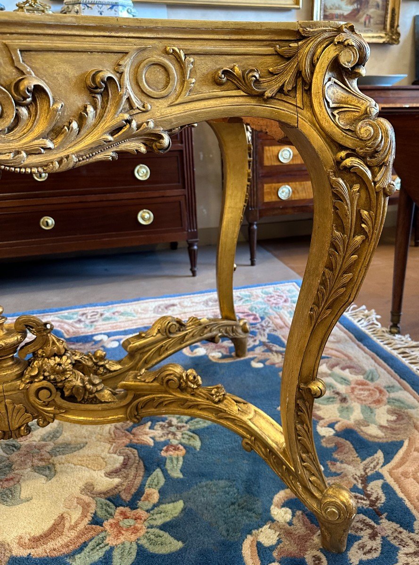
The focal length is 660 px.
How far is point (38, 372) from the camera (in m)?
1.119
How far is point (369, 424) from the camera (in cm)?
134.2
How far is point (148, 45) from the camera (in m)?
0.835
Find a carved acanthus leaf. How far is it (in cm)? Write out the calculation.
Location: (339, 248)
Opposite edges: (325, 317), (354, 184)
Size in the image = √((354 - 325)² + (317 - 184)²) = 136 px
Actual size ≈ 19.0 cm
Distance = focal length × actual size / size in the image = 660 × 19.0 / 136 = 92.2 cm
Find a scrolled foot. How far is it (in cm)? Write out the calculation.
Location: (336, 517)
Opposite edges: (333, 552), (339, 484)
Size in the image = √((339 - 333)² + (552 - 484)²) = 68 px
Actual size ≈ 10.6 cm
Distance = focal length × actual size / size in the image = 660 × 10.6 / 68 = 102.9 cm
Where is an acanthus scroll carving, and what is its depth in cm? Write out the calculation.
Location: (333, 98)
Opposite edges: (277, 45), (395, 188)
Size in the image = √((395 - 277)² + (188 - 45)²) = 185 px
Actual size ≈ 24.5 cm
Distance = focal length × actual size / size in the image = 660 × 24.5 / 185 = 87.4 cm
